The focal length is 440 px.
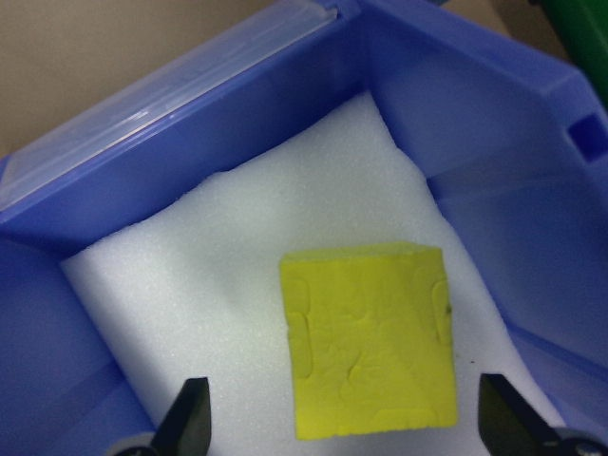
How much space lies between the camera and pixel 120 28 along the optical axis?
237mm

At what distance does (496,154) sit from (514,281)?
67mm

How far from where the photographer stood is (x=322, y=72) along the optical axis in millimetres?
192

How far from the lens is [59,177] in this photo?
176 millimetres

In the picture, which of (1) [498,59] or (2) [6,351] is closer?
(1) [498,59]

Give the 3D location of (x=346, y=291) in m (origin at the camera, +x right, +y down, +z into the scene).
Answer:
(0.013, 0.022, 0.152)

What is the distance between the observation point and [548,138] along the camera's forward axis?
112 mm

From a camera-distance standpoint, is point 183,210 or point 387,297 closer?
point 387,297

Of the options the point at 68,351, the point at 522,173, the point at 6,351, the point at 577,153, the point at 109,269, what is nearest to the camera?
the point at 577,153

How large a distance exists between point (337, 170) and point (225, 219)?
60 mm

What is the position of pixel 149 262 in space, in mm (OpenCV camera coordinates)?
(-77, 17, 214)

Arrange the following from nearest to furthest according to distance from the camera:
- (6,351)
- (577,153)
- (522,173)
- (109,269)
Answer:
(577,153), (522,173), (6,351), (109,269)

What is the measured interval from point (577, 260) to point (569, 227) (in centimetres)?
1.3

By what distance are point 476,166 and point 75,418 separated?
0.591ft

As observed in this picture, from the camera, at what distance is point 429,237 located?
0.707 ft

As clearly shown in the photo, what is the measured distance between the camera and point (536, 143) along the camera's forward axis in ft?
0.389

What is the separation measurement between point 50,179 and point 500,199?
0.566 ft

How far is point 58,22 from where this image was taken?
236 millimetres

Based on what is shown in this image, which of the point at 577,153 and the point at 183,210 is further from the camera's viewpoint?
the point at 183,210

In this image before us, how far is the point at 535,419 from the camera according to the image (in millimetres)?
114

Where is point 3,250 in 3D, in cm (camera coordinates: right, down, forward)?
(-12.6, 0.9, 18.1)

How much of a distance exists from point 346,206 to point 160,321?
10.7cm

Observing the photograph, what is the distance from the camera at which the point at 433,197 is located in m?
0.217
